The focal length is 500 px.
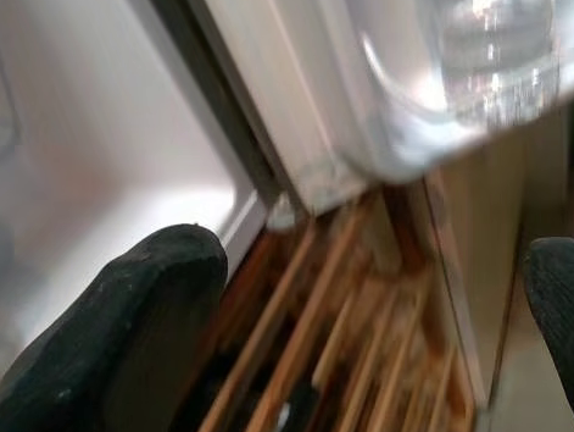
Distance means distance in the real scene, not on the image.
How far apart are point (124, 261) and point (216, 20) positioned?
0.702 ft

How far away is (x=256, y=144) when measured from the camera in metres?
0.33

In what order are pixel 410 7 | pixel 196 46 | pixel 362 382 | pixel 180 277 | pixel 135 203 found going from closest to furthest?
pixel 180 277 < pixel 410 7 < pixel 196 46 < pixel 135 203 < pixel 362 382

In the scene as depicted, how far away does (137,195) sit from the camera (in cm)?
39.5

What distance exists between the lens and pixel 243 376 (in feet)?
1.01

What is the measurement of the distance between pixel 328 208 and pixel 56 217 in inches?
9.02

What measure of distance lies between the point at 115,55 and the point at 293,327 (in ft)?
0.68

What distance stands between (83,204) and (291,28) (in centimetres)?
25.9

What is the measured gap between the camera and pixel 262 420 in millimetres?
279

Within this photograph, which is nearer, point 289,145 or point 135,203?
point 289,145

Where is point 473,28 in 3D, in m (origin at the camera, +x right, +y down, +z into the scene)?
(0.091, -0.091, 0.231)

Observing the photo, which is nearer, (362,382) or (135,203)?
(135,203)

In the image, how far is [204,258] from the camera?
3.53 inches

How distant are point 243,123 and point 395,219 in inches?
8.82

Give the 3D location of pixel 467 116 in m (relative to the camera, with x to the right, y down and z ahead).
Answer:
(0.097, -0.053, 0.258)

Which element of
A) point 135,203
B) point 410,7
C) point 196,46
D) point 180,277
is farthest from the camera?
point 135,203

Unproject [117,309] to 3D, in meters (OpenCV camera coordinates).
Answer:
(-0.022, 0.012, 0.067)

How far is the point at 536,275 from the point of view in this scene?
0.09 m

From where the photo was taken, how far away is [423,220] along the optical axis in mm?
489

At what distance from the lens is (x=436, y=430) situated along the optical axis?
2.054 feet

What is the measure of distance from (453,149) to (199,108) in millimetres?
159

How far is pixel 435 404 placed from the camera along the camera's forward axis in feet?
2.08
